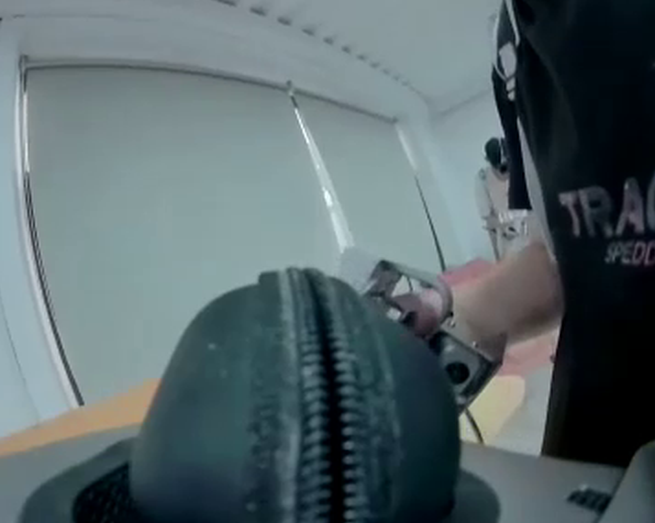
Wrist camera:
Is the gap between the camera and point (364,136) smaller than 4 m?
Yes
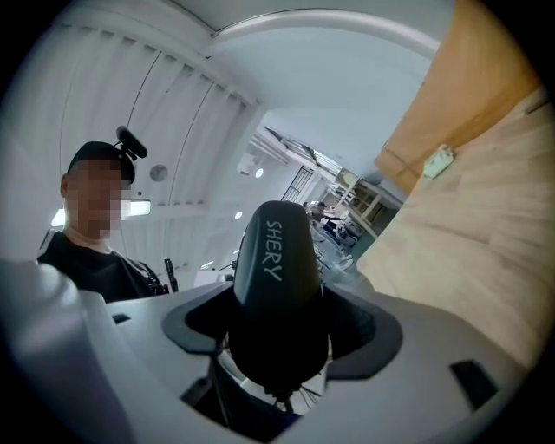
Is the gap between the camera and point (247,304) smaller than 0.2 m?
Yes
